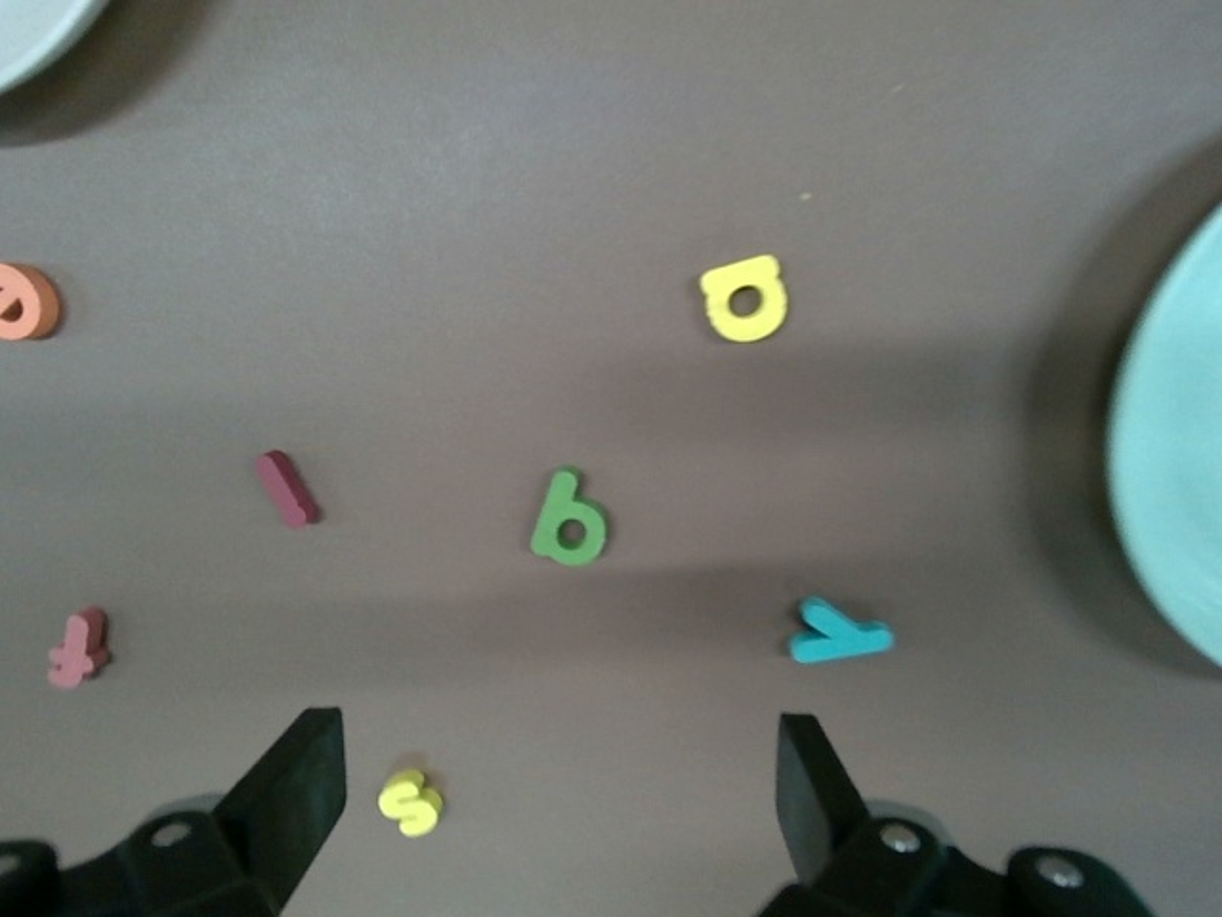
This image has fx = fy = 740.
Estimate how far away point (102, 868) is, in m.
0.104
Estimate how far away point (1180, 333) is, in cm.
22.5
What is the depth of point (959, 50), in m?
0.219
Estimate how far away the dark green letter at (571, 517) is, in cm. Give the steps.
Actual span: about 2.5 cm
Endpoints: (540, 507), (607, 530)
Span in pixels = sqrt((607 - 540)^2 + (530 - 507)^2) = 71 px
Depth = focal length * actual span / span in pixels = 740 * 2.5 / 71 = 26.1 cm
